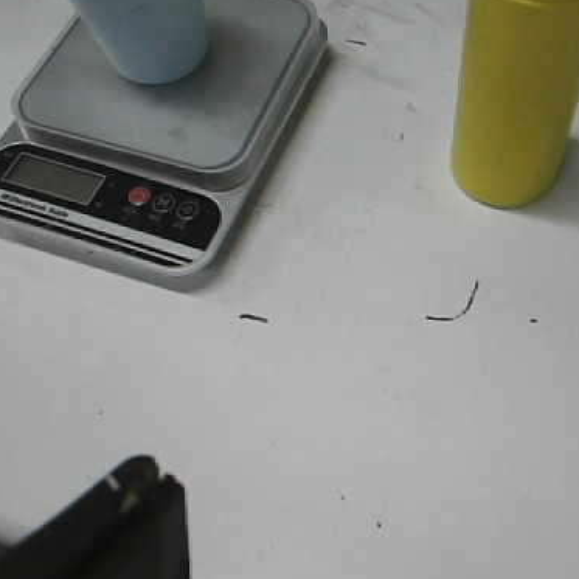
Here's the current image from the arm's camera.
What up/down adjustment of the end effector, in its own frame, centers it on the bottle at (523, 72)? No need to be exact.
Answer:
Up 4 centimetres.
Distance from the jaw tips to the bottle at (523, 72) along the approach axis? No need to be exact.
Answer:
26 centimetres.
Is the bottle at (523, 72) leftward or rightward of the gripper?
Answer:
Right.
